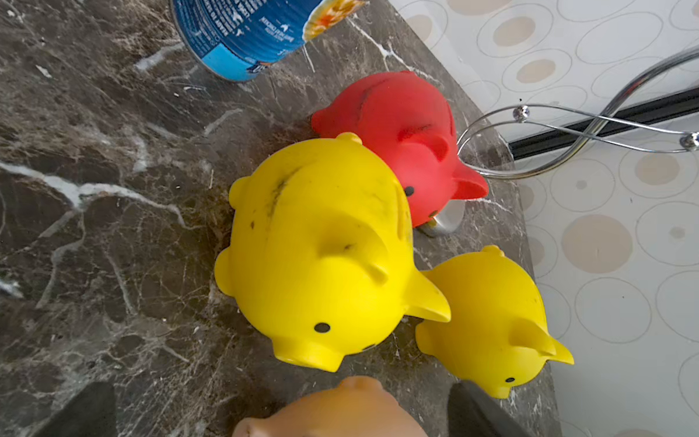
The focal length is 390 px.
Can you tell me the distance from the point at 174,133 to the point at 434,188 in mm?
175

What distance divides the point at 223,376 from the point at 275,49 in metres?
0.186

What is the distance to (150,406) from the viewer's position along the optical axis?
18.4cm

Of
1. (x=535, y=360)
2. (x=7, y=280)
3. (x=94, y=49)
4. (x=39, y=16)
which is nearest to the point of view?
(x=7, y=280)

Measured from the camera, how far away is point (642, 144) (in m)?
0.837

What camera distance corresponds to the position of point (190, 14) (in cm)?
22.2

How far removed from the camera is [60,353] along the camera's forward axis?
0.155m

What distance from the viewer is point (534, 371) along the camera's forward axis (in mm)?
374

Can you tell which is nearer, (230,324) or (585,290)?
(230,324)

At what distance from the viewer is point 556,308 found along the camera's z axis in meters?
0.849

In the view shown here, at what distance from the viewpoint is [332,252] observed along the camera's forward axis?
17.6cm

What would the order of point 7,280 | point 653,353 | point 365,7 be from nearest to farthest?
1. point 7,280
2. point 365,7
3. point 653,353

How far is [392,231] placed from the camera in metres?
0.198

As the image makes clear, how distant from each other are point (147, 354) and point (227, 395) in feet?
0.182

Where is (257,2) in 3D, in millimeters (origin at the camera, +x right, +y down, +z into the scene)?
(-51, -112, 203)

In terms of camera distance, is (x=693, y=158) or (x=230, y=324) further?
(x=693, y=158)

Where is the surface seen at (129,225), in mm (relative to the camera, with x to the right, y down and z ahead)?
(-114, 4, 187)

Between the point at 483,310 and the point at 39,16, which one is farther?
the point at 483,310

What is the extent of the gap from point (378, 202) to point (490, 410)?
11.6cm

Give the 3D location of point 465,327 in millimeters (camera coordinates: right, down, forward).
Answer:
(95, 85, 370)

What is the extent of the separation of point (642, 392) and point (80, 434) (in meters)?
0.881

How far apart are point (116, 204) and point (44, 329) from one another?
6.2cm

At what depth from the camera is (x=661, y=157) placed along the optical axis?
2.679 feet
